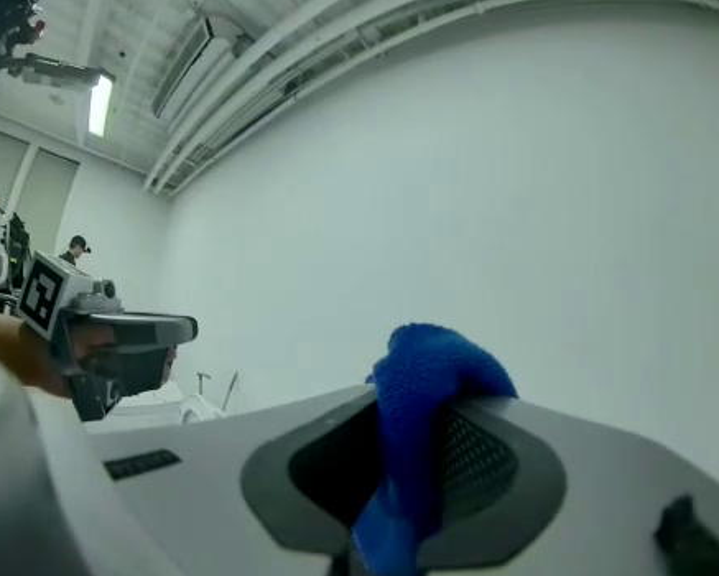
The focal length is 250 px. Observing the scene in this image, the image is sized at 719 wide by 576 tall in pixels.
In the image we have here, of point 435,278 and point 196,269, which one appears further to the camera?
point 196,269

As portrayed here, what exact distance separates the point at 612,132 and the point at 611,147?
60 mm

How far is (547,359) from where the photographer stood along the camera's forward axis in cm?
54.4

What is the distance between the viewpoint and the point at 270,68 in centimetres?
110.6

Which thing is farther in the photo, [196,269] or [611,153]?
[196,269]

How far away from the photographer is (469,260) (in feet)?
2.321

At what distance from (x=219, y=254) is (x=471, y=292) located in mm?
1769

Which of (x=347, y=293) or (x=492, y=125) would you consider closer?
(x=492, y=125)

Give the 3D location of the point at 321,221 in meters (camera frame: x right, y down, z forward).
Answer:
(-0.179, -0.304, 1.131)

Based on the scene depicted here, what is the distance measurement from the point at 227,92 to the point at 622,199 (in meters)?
2.294

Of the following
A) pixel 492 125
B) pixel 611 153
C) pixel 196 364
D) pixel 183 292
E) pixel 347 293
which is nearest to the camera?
pixel 611 153

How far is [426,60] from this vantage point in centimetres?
87.2

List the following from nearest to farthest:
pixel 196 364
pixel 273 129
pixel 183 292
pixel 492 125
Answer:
1. pixel 492 125
2. pixel 273 129
3. pixel 196 364
4. pixel 183 292

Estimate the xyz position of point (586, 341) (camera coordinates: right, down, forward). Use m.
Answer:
(0.579, 0.156, 0.481)

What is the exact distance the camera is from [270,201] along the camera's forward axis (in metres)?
1.428

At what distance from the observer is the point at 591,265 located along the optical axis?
1.588ft

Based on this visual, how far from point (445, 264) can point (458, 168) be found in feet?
1.127

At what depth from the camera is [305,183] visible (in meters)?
1.247

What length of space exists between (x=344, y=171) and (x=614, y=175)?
41.19 inches

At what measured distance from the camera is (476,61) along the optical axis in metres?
0.721

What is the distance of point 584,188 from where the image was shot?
49.4 centimetres

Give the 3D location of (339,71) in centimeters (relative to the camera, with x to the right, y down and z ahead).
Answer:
(-15.4, -113.8, 106.2)

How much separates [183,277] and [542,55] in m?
3.036
